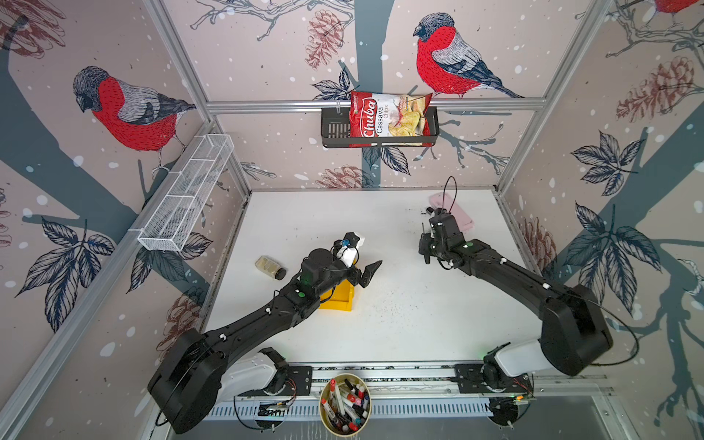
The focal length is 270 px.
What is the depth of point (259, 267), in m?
0.952
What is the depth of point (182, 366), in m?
0.421
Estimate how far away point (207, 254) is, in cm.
97.7
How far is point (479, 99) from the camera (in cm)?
95.1
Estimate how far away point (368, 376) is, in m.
0.916
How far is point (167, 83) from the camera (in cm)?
78.2
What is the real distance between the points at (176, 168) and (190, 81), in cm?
29.7
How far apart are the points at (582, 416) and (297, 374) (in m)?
0.766
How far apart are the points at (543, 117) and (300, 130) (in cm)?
90.8
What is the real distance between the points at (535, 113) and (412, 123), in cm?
47.8
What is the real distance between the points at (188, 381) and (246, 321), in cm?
11.9
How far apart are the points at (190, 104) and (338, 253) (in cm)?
71.5
